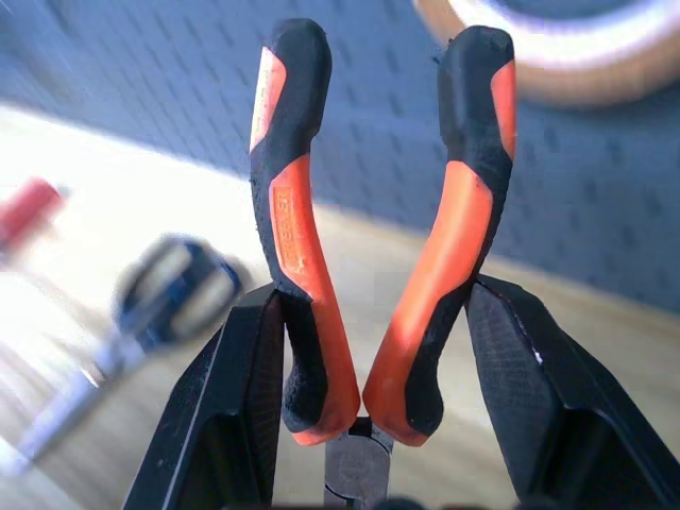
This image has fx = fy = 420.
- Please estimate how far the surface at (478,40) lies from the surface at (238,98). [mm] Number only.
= 229
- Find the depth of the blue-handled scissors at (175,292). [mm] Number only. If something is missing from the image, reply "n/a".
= 288
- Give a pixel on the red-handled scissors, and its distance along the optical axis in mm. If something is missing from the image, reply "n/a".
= n/a
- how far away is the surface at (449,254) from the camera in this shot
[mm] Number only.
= 87
